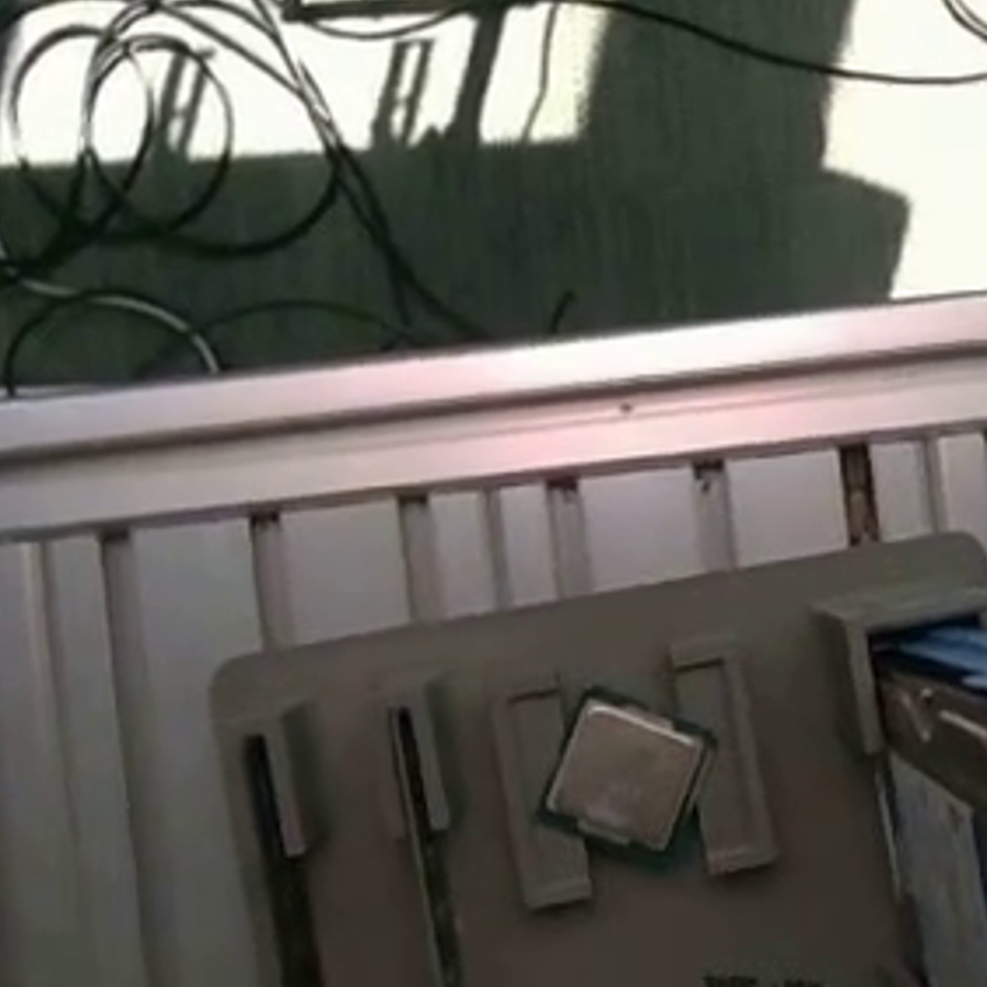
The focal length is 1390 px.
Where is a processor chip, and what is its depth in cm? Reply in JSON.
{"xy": [624, 775], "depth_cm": 35.3}
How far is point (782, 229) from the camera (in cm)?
123.6
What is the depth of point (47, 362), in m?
1.209
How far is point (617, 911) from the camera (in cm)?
36.3
